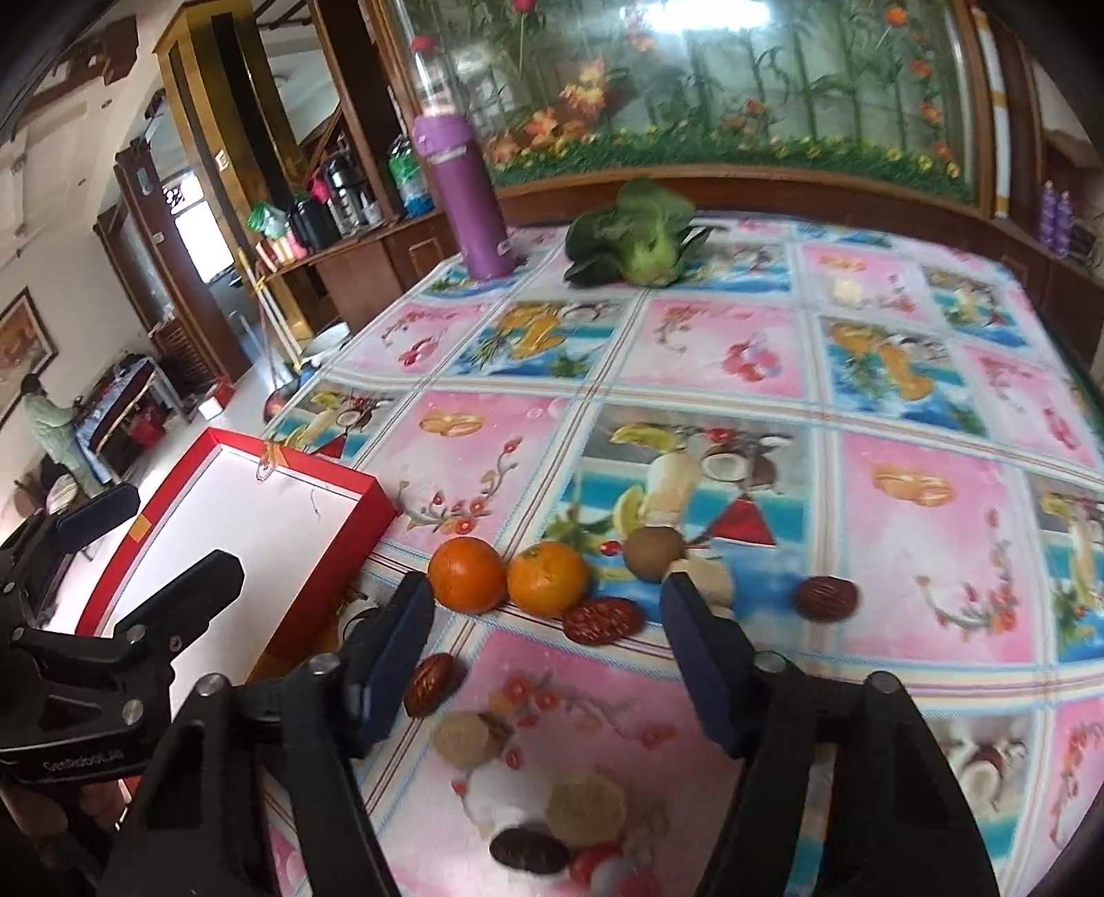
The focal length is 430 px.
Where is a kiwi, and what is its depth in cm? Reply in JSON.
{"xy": [649, 549], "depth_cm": 16.3}
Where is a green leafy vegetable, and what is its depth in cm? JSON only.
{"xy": [642, 241], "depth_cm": 32.6}
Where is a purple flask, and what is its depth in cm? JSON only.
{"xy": [446, 144], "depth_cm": 35.3}
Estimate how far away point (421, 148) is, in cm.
35.9
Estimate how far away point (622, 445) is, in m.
0.23
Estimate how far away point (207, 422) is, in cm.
246.0
